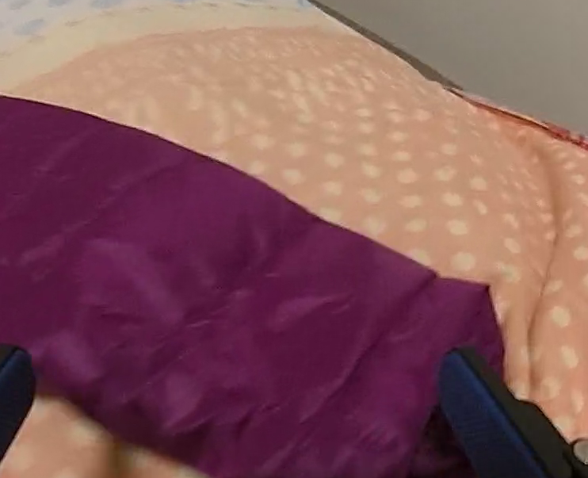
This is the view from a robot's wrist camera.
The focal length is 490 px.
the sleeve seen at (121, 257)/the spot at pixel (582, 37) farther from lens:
The spot at pixel (582, 37)
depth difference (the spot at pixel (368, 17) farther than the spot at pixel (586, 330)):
119.8 cm
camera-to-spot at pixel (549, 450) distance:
7.4 cm
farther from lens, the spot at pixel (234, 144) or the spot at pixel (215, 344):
The spot at pixel (234, 144)
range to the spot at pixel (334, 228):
21.0 cm
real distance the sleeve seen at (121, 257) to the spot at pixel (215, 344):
4.9 cm
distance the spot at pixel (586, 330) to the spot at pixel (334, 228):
12.2 cm
